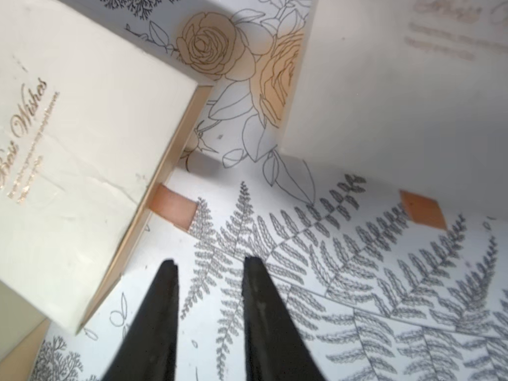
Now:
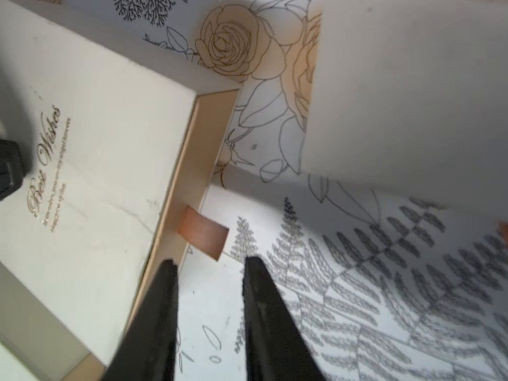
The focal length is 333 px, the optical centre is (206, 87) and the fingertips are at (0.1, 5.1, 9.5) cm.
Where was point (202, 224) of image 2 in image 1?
[173, 200]
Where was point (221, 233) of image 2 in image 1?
[192, 208]
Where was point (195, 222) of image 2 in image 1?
[166, 197]
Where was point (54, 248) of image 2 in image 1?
[18, 220]
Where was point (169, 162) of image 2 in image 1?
[163, 142]
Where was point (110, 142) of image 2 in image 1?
[103, 119]
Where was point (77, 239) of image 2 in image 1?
[49, 211]
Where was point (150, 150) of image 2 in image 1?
[144, 131]
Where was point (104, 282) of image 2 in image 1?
[77, 252]
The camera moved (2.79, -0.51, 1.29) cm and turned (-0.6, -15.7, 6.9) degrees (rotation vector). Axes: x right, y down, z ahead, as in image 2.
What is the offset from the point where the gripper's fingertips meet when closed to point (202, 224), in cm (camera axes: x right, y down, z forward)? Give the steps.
In image 1: (173, 200)
Lens distortion: small
Without the rotation = (173, 200) rotated by (0.6, 15.7, -6.9) degrees = (279, 196)
Disparity in x = 279 − 202 = 77 px
Pixels from centre = 279 − 206 = 73 px
Depth = (focal length × move right − pixels from centre × move ahead) ÷ disparity = (333 × 2.79 − 73 × 1.29) ÷ 77 = (929.07 − 94.17) ÷ 77 = 834.9 ÷ 77 = 10.8 cm
Right of the camera ≈ -0.2 cm
Down from the camera ≈ 4.1 cm
From the fingertips = (right, down, depth) − fingertips = (-0.2, 4.1, 10.8) − (0.1, 5.1, 9.5) = (-0.3, -1.0, 1.3) cm
Is that point where the fingertips would close? no
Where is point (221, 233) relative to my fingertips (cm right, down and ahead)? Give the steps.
In image 1: (192, 208)
Lens distortion: small
Without the rotation = (192, 208) rotated by (0.6, 15.7, -6.9) degrees = (299, 203)
Disparity in x = 299 − 221 = 78 px
Pixels from centre = 299 − 206 = 93 px
Depth = (focal length × move right − pixels from centre × move ahead) ÷ disparity = (333 × 2.79 − 93 × 1.29) ÷ 78 = (929.07 − 119.97) ÷ 78 = 809.1 ÷ 78 = 10.4 cm
Right of the camera ≈ 0.5 cm
Down from the camera ≈ 4.2 cm
From the fingertips = (right, down, depth) − fingertips = (0.5, 4.2, 10.4) − (0.1, 5.1, 9.5) = (0.4, -0.9, 0.9) cm
Is that point where the fingertips would close? maybe
